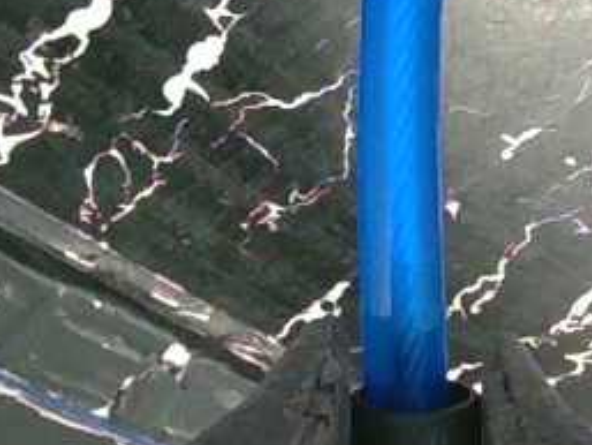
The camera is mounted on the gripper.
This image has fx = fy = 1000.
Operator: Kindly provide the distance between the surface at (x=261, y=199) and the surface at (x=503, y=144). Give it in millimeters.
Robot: 84 mm
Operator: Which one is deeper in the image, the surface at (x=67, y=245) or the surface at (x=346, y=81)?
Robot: the surface at (x=67, y=245)
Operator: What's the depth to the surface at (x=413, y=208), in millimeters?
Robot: 137 mm
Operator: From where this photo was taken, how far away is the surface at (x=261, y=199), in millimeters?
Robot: 342 mm
